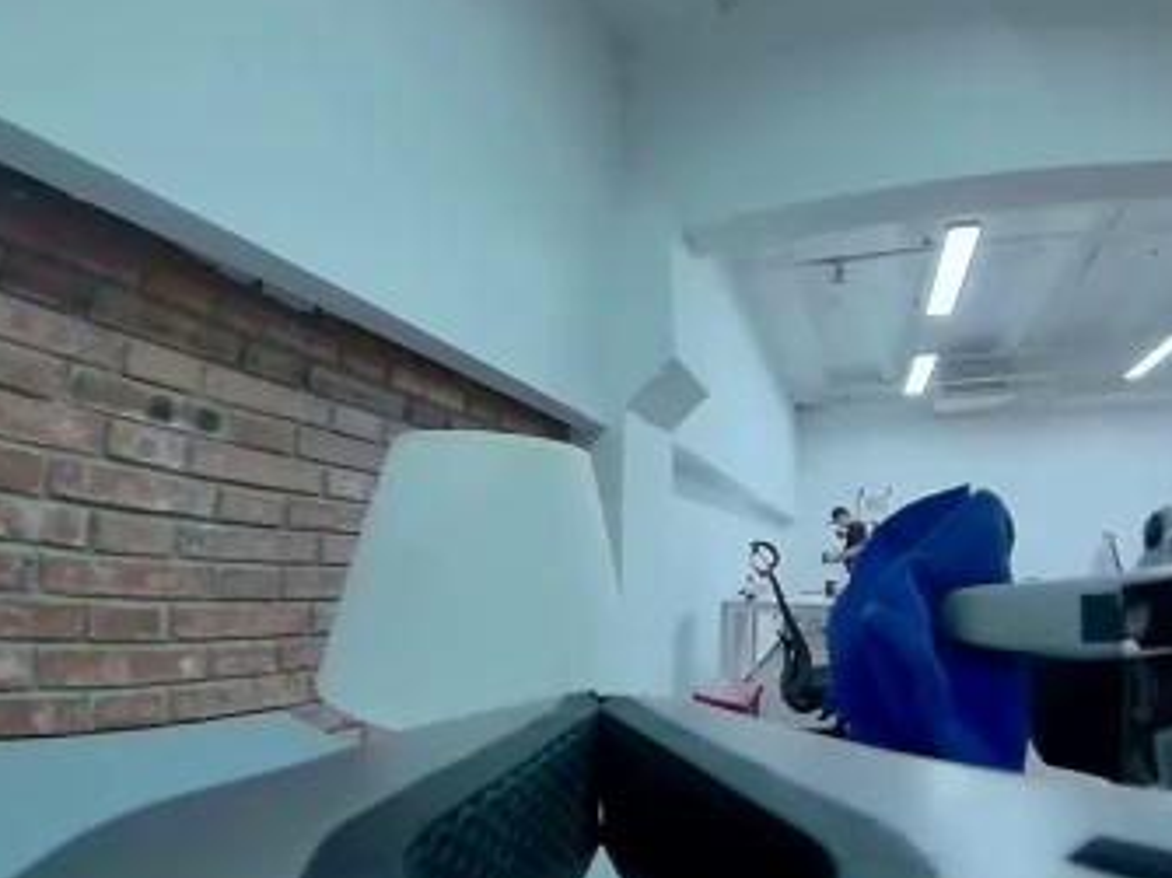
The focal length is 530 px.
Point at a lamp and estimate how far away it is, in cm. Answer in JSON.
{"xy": [467, 585], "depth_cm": 28.1}
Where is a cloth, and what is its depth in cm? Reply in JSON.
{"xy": [921, 627], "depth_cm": 19.1}
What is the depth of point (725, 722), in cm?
9.5
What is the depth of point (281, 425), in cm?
81.4
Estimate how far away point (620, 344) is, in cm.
165.5
